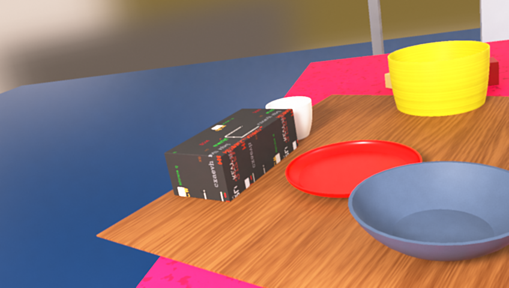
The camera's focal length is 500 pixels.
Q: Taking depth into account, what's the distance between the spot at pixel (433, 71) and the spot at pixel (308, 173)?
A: about 0.223 m
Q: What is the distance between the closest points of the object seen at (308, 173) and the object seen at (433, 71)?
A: about 0.120 m
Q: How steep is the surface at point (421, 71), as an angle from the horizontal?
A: about 89 deg
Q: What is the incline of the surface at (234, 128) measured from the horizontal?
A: about 0 deg
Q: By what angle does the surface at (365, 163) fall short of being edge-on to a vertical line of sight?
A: about 90 deg
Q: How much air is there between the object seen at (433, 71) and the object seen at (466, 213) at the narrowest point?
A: about 0.223 m
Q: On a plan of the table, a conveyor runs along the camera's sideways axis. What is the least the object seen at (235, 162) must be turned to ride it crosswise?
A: about 35 deg
